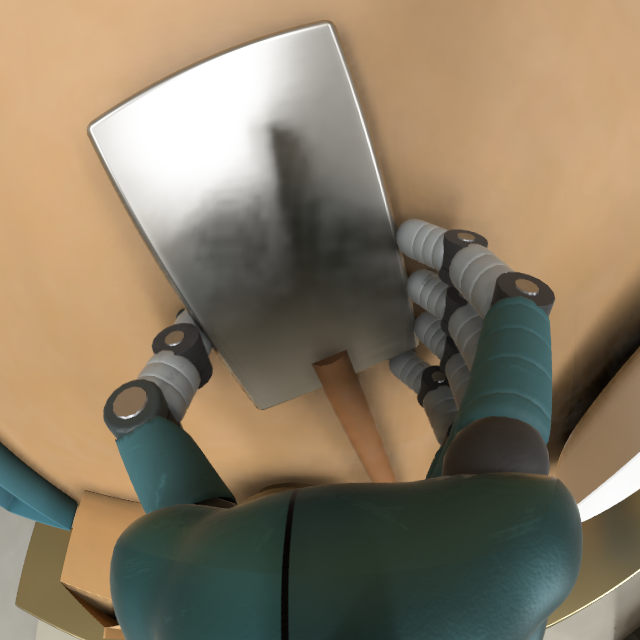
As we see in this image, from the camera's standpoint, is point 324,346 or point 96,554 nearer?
point 324,346

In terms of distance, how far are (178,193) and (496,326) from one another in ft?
0.330

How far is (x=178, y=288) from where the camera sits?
0.113m

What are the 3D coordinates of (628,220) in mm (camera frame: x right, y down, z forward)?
(180, -58, 122)

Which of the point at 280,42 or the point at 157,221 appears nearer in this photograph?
the point at 280,42

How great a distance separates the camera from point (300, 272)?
121 millimetres

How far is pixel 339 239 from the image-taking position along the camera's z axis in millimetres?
117

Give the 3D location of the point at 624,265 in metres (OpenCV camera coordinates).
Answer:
(0.195, -0.035, 0.141)

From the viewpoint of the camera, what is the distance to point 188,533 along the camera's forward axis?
37 millimetres

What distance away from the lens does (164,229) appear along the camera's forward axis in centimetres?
10.0

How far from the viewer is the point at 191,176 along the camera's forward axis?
0.093 meters

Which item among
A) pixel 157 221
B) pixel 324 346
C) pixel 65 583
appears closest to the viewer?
pixel 157 221

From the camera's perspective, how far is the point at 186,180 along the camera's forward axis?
93 mm

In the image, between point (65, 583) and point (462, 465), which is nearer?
point (462, 465)

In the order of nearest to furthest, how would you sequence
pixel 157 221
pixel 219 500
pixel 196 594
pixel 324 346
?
pixel 196 594, pixel 219 500, pixel 157 221, pixel 324 346

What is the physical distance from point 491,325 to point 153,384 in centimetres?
10.2

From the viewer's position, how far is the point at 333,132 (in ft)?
0.311

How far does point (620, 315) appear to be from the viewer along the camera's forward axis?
16.7 centimetres

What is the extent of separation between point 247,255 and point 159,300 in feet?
0.197

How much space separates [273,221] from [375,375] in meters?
0.108

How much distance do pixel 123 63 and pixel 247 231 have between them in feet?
0.280

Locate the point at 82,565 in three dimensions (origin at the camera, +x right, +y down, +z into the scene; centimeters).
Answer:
(-26.7, 27.6, 22.1)

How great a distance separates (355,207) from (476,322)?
58mm
